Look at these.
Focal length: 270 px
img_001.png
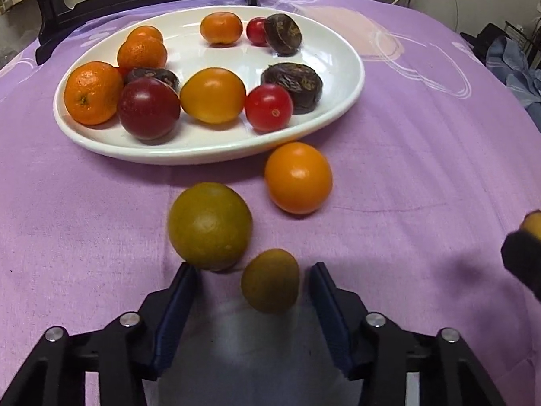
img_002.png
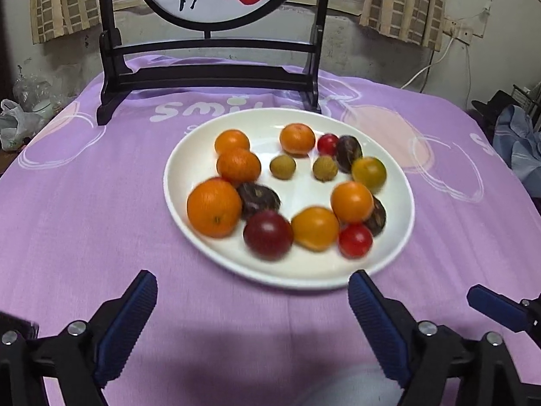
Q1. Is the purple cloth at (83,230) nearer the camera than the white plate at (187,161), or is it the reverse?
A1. That would be the purple cloth.

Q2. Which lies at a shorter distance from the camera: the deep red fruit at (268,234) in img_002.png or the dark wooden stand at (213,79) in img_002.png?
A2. The deep red fruit is closer to the camera.

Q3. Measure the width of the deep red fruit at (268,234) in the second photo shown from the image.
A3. Close to 3.9cm.

